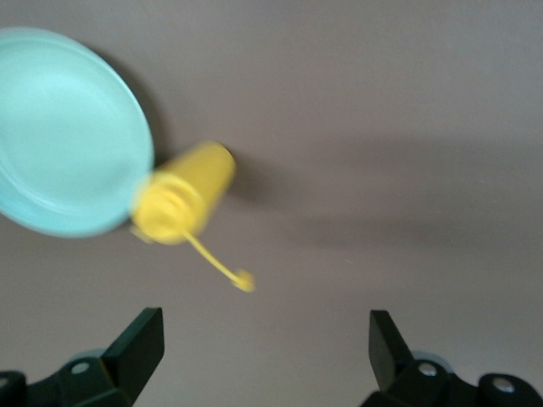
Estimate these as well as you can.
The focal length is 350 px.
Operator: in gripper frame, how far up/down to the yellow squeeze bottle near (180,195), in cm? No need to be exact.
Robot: up by 5 centimeters
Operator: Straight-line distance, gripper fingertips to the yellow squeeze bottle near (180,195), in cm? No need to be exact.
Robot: 11 centimeters
